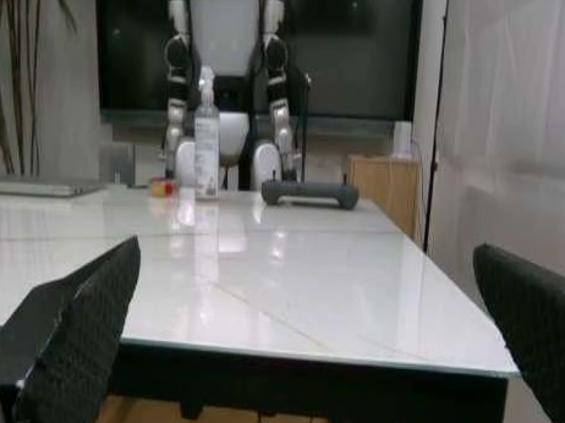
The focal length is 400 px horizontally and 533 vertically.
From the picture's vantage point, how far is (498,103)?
57.81 inches

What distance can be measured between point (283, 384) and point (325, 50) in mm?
2241

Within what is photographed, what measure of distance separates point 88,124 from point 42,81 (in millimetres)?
398

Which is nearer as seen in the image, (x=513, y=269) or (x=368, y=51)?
(x=513, y=269)

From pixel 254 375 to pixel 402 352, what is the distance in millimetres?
114

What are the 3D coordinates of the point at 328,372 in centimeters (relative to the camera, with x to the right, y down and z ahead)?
(3.4, 9.0, 29.4)

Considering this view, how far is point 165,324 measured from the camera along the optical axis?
318 millimetres

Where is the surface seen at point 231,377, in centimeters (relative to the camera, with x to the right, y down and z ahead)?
(-3.9, 9.6, 30.1)

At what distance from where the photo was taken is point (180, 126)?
1221 mm

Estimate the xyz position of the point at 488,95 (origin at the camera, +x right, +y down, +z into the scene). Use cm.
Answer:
(78.0, -32.6, 155.0)

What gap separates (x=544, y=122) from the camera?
1180 millimetres

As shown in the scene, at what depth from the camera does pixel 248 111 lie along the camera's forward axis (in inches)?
49.18

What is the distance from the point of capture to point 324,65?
7.834 feet

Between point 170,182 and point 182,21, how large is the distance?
44.9cm

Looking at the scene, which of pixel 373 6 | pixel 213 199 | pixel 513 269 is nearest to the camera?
pixel 513 269

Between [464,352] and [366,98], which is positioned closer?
[464,352]

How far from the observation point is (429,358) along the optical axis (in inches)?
11.56

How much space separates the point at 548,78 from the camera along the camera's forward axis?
1175 millimetres

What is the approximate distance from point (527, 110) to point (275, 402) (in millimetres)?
1281

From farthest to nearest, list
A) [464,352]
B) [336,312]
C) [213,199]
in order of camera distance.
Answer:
[213,199] > [336,312] > [464,352]

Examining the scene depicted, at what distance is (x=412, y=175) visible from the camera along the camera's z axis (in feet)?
7.418

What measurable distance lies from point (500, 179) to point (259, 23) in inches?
36.65
